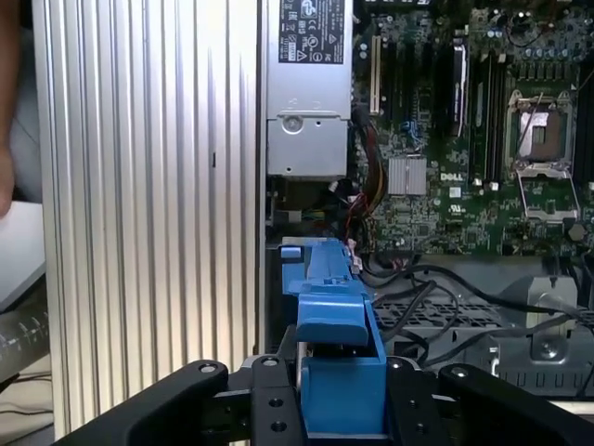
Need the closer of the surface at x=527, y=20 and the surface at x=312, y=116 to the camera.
the surface at x=312, y=116
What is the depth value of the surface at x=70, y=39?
around 443 millimetres
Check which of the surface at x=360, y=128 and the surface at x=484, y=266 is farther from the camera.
the surface at x=484, y=266
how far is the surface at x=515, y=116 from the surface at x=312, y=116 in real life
around 285 millimetres
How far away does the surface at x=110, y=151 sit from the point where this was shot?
around 450 millimetres
